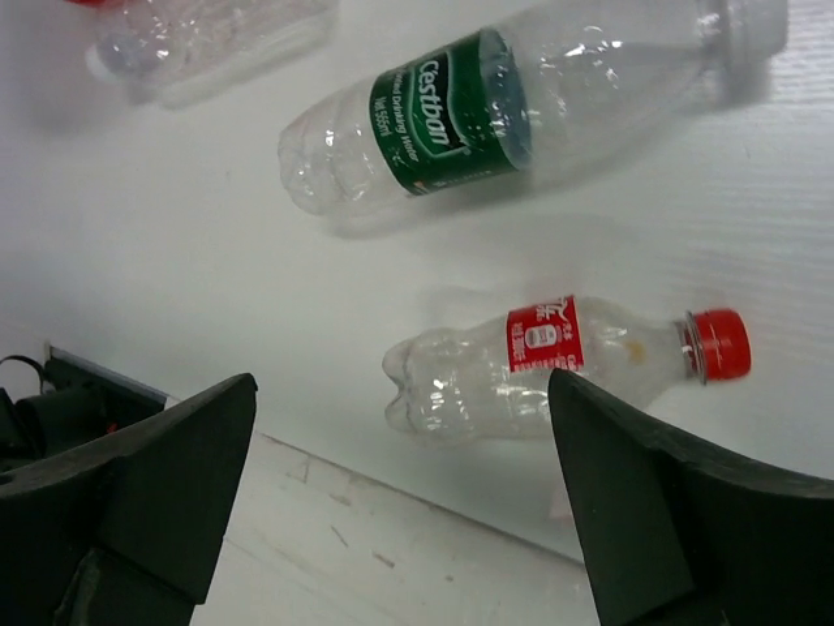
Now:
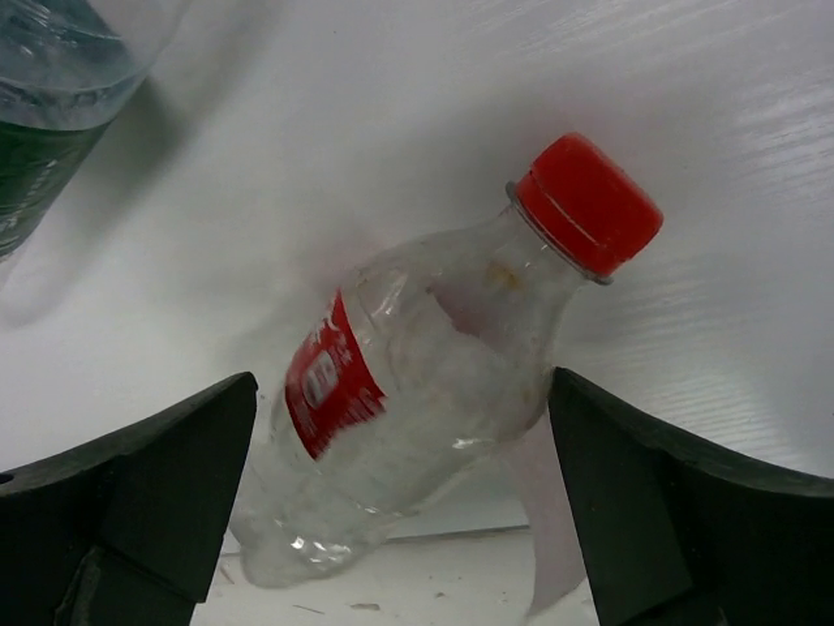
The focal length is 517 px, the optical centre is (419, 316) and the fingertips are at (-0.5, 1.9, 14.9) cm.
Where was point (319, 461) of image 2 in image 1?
[514, 373]
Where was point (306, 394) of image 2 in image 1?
[527, 338]
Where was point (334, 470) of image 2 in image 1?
[518, 383]
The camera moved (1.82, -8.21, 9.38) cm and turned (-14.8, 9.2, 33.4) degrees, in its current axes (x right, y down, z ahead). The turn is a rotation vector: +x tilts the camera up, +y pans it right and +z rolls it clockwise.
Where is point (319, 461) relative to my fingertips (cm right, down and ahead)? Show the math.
Same point in image 1: (514, 373)
Lens distortion: small
Without the rotation = (514, 373) rotated by (14.8, -9.2, -33.4) degrees = (412, 208)
Parallax in y = 208 - 461 = -253 px
Pixels from centre = 208 - 316 = -108 px
Depth = (focal length * move down - pixels from centre * move ahead) / parallax = (517 * (-8.21) - (-108) * 9.38) / (-253) = (-4244.57 - (-1013.04)) / (-253) = -3231.53 / (-253) = 12.8 cm
Right of the camera = (x - centre x) * depth / focal length = (319 - 419) * 12.8 / 517 = -2.5 cm
Down from the camera = (y - centre y) * depth / focal length = (461 - 316) * 12.8 / 517 = 3.6 cm
From the fingertips = (right, down, depth) - fingertips = (-2.5, 3.6, 12.8) - (-0.5, 1.9, 14.9) = (-2.0, 1.7, -2.1) cm
Between the fingers? maybe
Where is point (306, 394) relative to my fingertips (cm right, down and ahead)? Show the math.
Same point in image 1: (527, 338)
Lens distortion: small
Without the rotation = (527, 338) rotated by (14.8, -9.2, -33.4) degrees = (404, 170)
Parallax in y = 170 - 394 = -224 px
Pixels from centre = 170 - 316 = -146 px
Depth = (focal length * move down - pixels from centre * move ahead) / parallax = (517 * (-8.21) - (-146) * 9.38) / (-224) = (-4244.57 - (-1369.48)) / (-224) = -2875.09 / (-224) = 12.8 cm
Right of the camera = (x - centre x) * depth / focal length = (306 - 419) * 12.8 / 517 = -2.8 cm
Down from the camera = (y - centre y) * depth / focal length = (394 - 316) * 12.8 / 517 = 1.9 cm
From the fingertips = (right, down, depth) - fingertips = (-2.8, 1.9, 12.8) - (-0.5, 1.9, 14.9) = (-2.3, 0.0, -2.1) cm
Between the fingers? maybe
